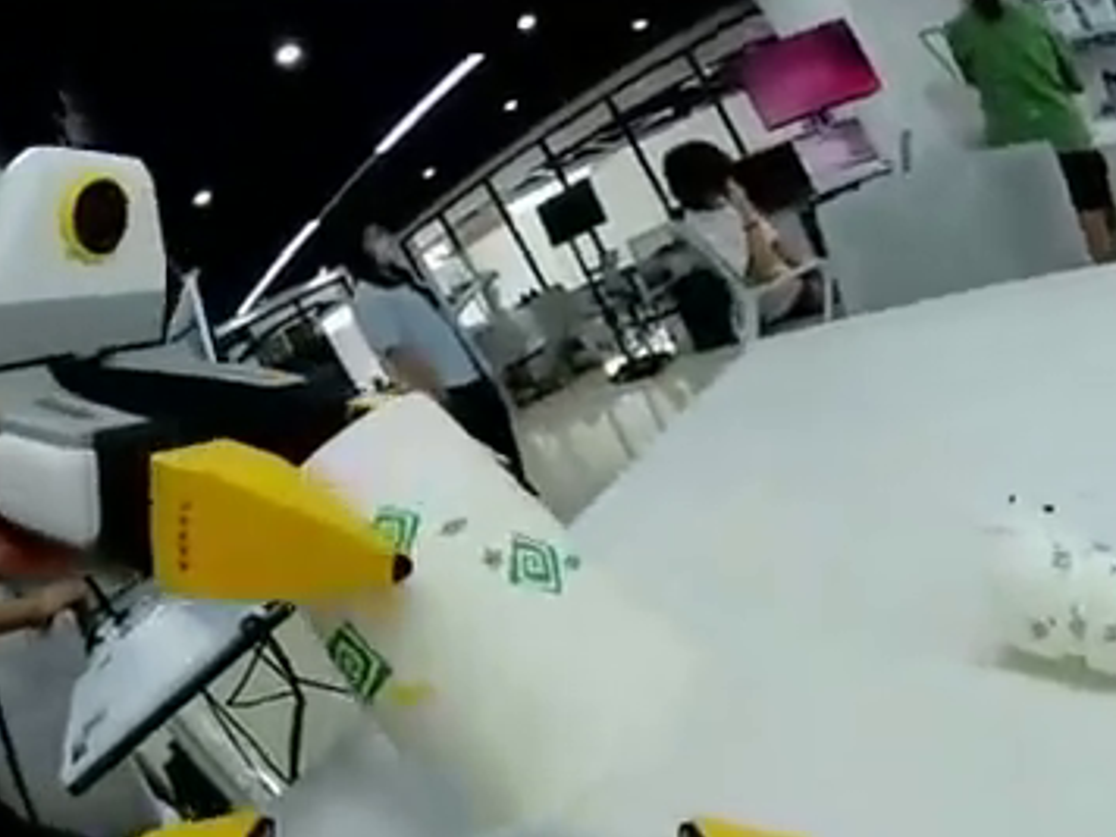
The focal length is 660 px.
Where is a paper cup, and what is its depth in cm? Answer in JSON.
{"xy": [512, 672], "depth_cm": 11.5}
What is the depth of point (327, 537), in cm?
10.8
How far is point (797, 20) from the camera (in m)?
3.04
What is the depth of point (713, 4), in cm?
361.6
